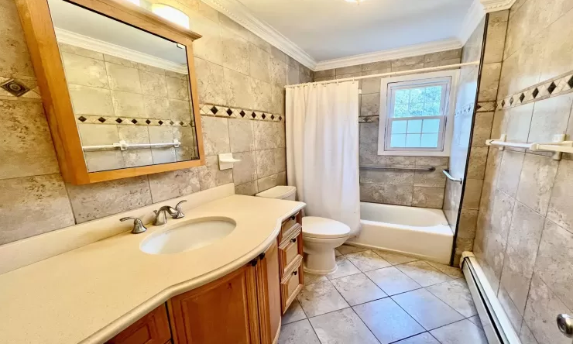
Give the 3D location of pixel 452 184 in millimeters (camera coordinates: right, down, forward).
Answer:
(1717, 125, 2182)

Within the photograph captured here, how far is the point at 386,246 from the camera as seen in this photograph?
225cm

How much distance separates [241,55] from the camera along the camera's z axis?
172cm

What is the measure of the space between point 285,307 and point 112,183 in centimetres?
122

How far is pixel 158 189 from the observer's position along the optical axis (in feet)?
3.97

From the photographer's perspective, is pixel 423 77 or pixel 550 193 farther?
pixel 423 77

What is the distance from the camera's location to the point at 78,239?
35.9 inches

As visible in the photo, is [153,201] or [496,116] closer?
[153,201]

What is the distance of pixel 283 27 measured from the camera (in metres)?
1.89

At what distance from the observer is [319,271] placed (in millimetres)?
1926

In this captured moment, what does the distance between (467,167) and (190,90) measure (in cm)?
217

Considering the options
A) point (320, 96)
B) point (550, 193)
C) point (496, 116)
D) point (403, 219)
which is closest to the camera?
point (550, 193)

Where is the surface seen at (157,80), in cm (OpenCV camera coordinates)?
(-72, -51, 118)

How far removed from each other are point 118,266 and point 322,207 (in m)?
1.84

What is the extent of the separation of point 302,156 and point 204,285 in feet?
5.61

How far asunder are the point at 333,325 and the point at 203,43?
6.79ft

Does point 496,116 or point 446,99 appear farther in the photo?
point 446,99

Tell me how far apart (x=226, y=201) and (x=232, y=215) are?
0.29 metres

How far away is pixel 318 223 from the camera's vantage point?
1.98 m

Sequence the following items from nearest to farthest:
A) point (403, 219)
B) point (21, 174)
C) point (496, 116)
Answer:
1. point (21, 174)
2. point (496, 116)
3. point (403, 219)

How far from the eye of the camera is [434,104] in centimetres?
247

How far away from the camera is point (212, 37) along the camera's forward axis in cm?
147

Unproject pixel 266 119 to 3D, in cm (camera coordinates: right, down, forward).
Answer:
(-19, -51, 206)
